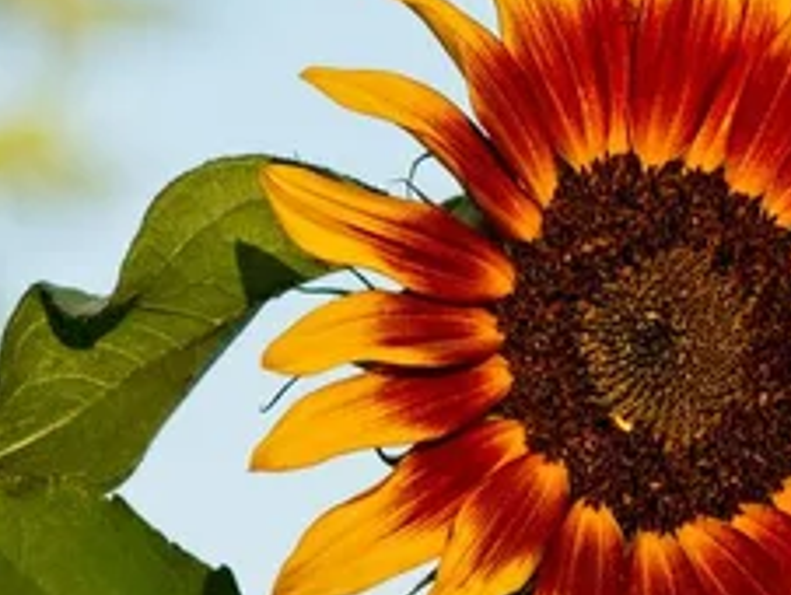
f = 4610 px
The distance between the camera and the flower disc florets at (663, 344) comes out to 63.0cm.
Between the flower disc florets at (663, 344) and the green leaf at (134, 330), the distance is 7.2cm.
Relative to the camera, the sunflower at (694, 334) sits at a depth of 63.6cm.
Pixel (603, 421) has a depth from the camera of 62.5cm.
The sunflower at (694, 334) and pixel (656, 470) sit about 2.1cm from each other.
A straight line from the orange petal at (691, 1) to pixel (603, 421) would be 5.9cm long.
